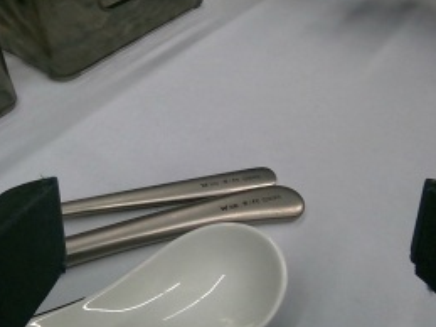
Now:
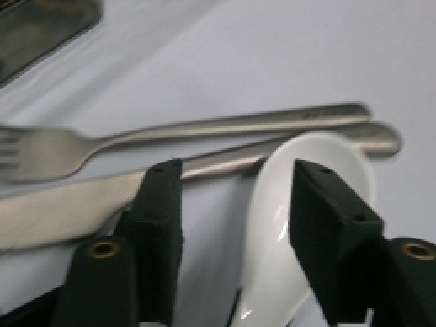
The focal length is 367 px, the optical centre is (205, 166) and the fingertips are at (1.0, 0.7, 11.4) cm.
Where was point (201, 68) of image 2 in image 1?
[106, 144]
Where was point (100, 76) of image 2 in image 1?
[2, 160]
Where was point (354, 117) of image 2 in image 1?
[257, 182]
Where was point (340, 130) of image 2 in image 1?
[243, 196]
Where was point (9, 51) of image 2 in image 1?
out of view
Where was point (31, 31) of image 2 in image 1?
out of view
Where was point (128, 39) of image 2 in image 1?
[38, 123]
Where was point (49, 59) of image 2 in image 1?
out of view
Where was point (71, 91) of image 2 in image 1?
out of view
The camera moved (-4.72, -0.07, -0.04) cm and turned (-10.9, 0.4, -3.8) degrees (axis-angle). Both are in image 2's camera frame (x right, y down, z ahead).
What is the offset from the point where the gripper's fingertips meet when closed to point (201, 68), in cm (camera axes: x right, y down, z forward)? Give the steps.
Match in image 1: (106, 144)
Lens distortion: small
Without the rotation = (106, 144) rotated by (10.9, -0.4, 3.8) degrees = (104, 65)
Disparity in x = 104 − 201 = -97 px
Pixels from centre = 104 − 205 = -101 px
Depth = (focal length × move right − pixels from centre × move ahead) / disparity = (367 × (-4.72) − (-101) × (-0.04)) / (-97) = (-1732.24 − 4.04) / (-97) = -1736.28 / (-97) = 17.9 cm
Right of the camera = (x − centre x) × depth / focal length = (201 − 205) × 17.9 / 367 = -0.2 cm
Down from the camera = (y − centre y) × depth / focal length = (68 − 166) × 17.9 / 367 = -4.8 cm
Offset = (right, down, depth) − fingertips = (-0.2, -4.8, 17.9) − (1.0, 0.7, 11.4) = (-1.2, -5.5, 6.5) cm
Between the fingers? no
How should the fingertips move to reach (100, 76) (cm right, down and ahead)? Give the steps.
Match in image 1: (2, 160)
Lens distortion: small
Without the rotation = (2, 160) rotated by (10.9, -0.4, 3.8) degrees = (-3, 75)
Disparity in x = -3 − 100 = -103 px
Pixels from centre = -3 − 205 = -208 px
Depth = (focal length × move right − pixels from centre × move ahead) / disparity = (367 × (-4.72) − (-208) × (-0.04)) / (-103) = (-1732.24 − 8.32) / (-103) = -1740.56 / (-103) = 16.9 cm
Right of the camera = (x − centre x) × depth / focal length = (100 − 205) × 16.9 / 367 = -4.8 cm
Down from the camera = (y − centre y) × depth / focal length = (76 − 166) × 16.9 / 367 = -4.1 cm
Offset = (right, down, depth) − fingertips = (-4.8, -4.1, 16.9) − (1.0, 0.7, 11.4) = (-5.8, -4.8, 5.5) cm
Between the fingers? no
